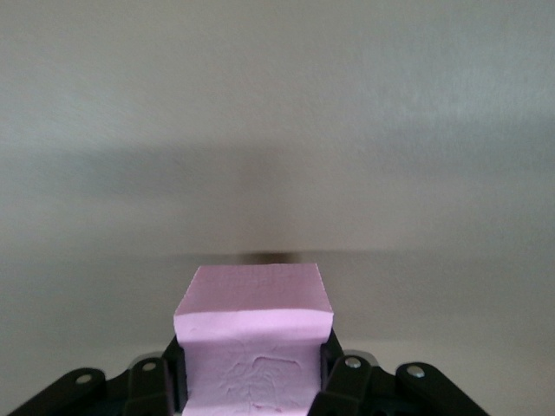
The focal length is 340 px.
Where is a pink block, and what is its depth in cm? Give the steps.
Location: (253, 324)
Endpoints: (179, 340), (326, 339)
Apparent size = sqrt((326 - 179)**2 + (340 - 339)**2) = 147 px
Actual size ~ 5.9 cm
Depth = focal length * actual size / apparent size = 340 * 5.9 / 147 = 13.6 cm
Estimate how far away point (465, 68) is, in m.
0.18
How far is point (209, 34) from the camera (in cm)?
18.6
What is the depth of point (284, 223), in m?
0.21
